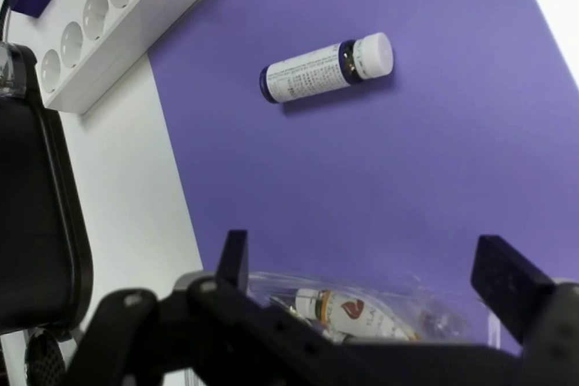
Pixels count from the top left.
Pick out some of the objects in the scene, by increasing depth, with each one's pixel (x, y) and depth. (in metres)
small white-capped bottle: [344, 313]; 0.227 m
clear plastic bag: [341, 311]; 0.228 m
small white-capped bottle: [347, 63]; 0.231 m

